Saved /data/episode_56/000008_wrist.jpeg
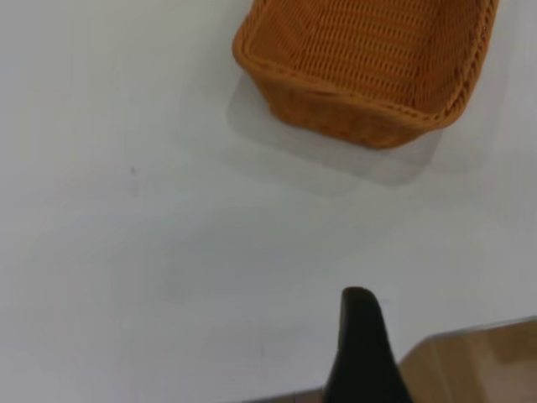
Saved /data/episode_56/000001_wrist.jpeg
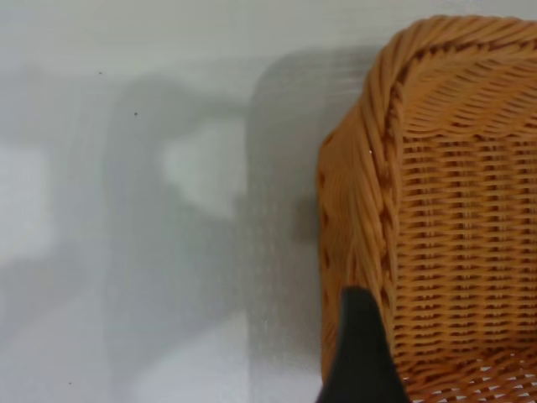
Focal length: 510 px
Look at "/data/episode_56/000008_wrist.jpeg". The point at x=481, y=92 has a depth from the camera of 52.5 centimetres.
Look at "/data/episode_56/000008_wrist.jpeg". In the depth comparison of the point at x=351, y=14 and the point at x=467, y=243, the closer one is the point at x=467, y=243.
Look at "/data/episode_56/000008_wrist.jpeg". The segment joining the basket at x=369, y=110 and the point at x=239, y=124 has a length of 15.7 centimetres.
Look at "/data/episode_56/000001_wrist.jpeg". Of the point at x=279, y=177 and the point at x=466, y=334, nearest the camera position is the point at x=466, y=334.
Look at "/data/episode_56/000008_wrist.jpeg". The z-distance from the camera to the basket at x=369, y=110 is 40.4 centimetres.
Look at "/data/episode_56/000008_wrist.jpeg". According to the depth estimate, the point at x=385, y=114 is 40.2 centimetres from the camera.
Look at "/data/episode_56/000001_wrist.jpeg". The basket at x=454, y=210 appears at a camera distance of 27.2 centimetres.
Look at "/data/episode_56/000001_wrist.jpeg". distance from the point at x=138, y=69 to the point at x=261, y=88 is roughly 5.8 centimetres
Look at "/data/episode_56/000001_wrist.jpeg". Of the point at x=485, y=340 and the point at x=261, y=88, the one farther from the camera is the point at x=261, y=88.
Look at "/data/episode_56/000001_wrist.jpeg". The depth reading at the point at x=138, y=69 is 23.2 centimetres.
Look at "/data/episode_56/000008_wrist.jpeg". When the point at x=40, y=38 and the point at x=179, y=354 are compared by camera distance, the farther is the point at x=40, y=38.
